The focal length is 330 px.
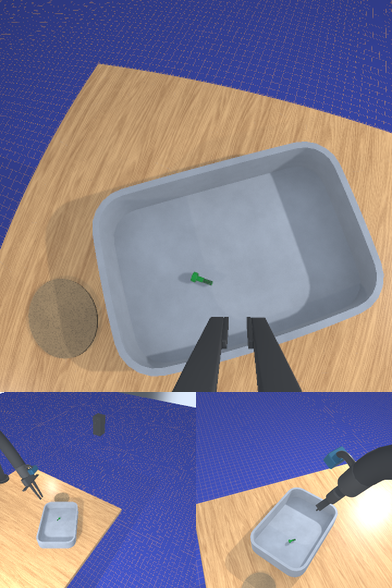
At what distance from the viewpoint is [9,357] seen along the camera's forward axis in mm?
347

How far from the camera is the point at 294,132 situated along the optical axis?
1.376 feet

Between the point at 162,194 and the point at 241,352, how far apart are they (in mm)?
192

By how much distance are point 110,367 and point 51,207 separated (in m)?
0.217

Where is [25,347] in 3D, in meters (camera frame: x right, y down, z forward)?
(-0.220, 0.187, 0.351)

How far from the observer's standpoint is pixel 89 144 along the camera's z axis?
446 millimetres

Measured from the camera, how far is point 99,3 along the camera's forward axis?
5.436 feet

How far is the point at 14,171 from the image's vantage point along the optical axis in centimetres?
127.7

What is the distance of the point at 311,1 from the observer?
59.15 inches

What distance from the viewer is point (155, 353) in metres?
0.334

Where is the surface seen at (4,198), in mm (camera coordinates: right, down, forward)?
(-806, 11, 1234)

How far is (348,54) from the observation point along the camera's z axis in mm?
1333

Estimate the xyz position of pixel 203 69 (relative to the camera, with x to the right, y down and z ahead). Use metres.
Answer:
(0.022, -0.550, 1.363)

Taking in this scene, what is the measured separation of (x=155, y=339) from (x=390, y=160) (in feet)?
1.229

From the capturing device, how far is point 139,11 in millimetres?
1577

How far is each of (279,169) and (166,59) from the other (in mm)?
1196
